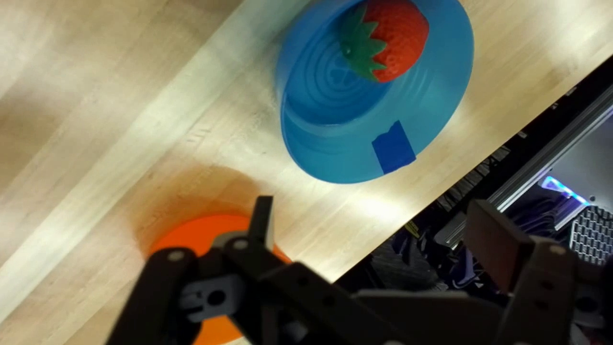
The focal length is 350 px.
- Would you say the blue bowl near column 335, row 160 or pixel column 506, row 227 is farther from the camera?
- the blue bowl near column 335, row 160
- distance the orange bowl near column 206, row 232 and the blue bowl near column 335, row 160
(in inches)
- 4.2 inches
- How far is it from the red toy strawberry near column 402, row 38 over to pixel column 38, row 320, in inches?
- 12.6 inches
